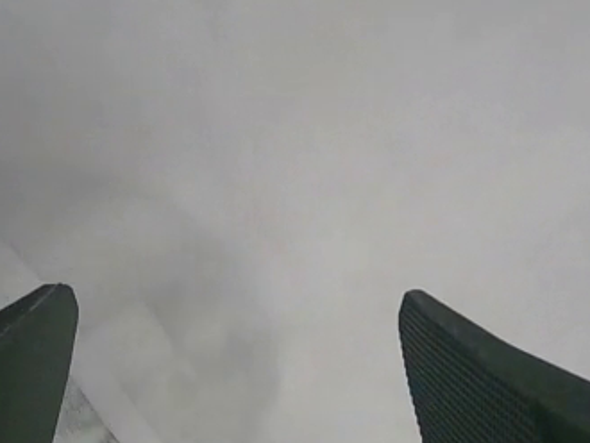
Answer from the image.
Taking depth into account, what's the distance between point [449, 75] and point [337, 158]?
5 centimeters.

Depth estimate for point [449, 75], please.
26 centimeters.

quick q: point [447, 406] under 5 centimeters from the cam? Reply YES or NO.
NO.

